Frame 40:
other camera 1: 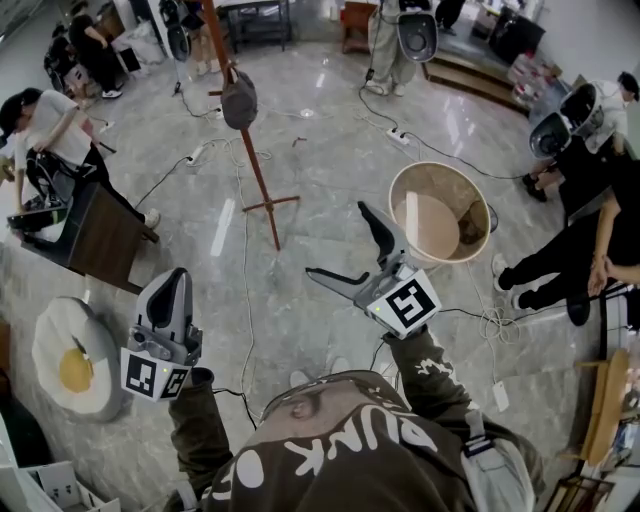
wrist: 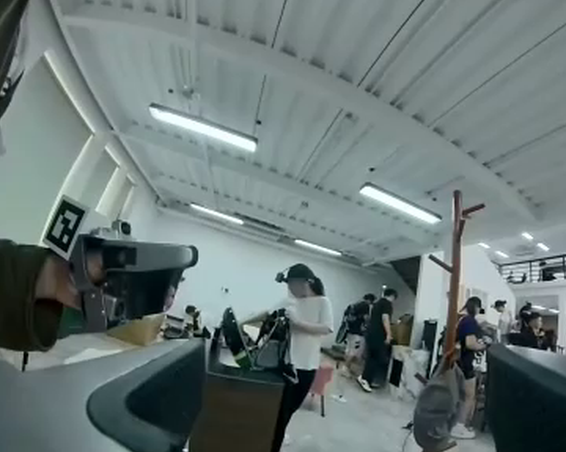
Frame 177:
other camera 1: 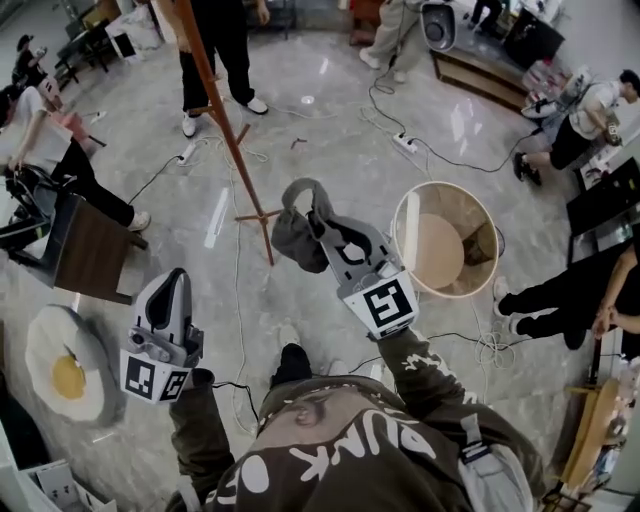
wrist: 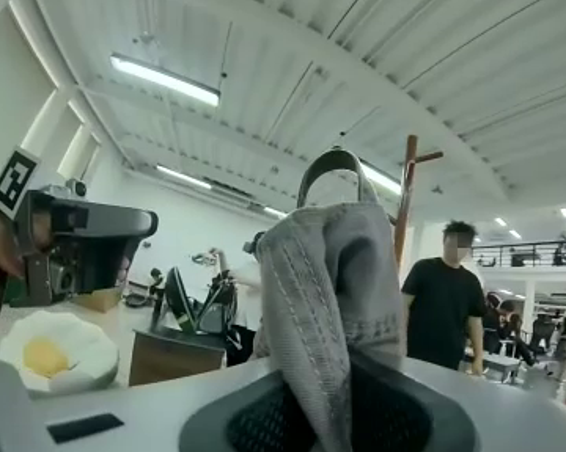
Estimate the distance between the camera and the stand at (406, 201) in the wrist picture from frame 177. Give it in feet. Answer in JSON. {"value_ft": 2}
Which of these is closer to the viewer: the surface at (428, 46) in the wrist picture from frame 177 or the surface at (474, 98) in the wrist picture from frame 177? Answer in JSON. {"value": "surface at (428, 46) in the wrist picture from frame 177"}
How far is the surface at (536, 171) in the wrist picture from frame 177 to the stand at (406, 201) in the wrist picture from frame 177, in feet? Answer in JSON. {"value_ft": 9}
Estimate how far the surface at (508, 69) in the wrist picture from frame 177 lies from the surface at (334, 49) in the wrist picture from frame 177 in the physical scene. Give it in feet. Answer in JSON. {"value_ft": 4}
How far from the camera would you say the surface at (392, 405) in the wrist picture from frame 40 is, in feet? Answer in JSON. {"value_ft": 9}
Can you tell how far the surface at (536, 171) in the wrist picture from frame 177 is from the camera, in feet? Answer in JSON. {"value_ft": 6}
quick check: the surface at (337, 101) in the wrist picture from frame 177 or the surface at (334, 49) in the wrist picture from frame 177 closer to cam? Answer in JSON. {"value": "surface at (334, 49) in the wrist picture from frame 177"}
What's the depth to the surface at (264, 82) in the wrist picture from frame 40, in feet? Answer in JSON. {"value_ft": 6}
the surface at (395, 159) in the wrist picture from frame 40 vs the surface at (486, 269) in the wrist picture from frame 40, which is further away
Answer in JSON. {"value": "surface at (486, 269) in the wrist picture from frame 40"}
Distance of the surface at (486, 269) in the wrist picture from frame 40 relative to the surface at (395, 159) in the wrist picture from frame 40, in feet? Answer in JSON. {"value_ft": 14}
